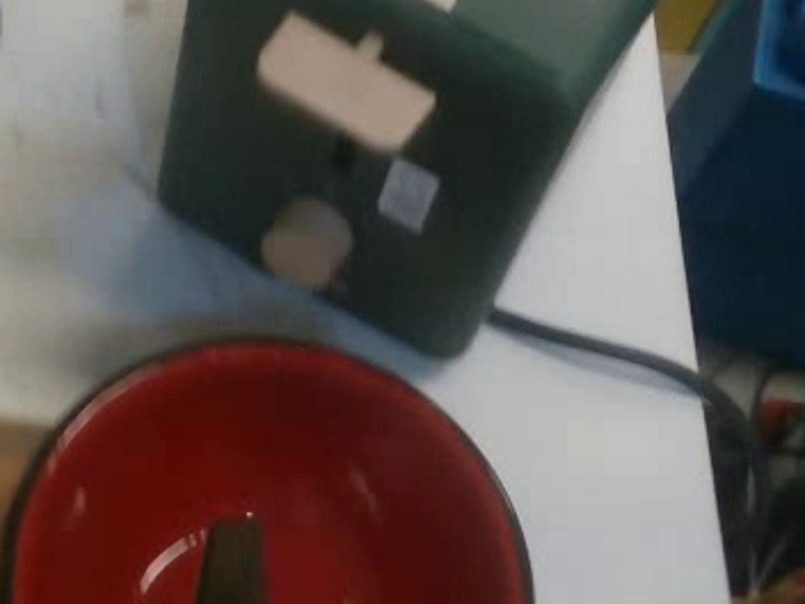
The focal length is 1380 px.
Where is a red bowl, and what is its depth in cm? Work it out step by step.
Pixel: (399, 602)
Edges: (14, 506), (528, 574)
Size in pixels = sqrt((528 - 14)^2 + (574 - 506)^2) = 518 px
True size: about 15.1 cm
Distance = focal length * true size / size in pixels = 1380 * 15.1 / 518 = 40.2 cm
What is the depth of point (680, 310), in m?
0.555
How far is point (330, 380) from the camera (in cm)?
44.1
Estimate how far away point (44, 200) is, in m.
0.525
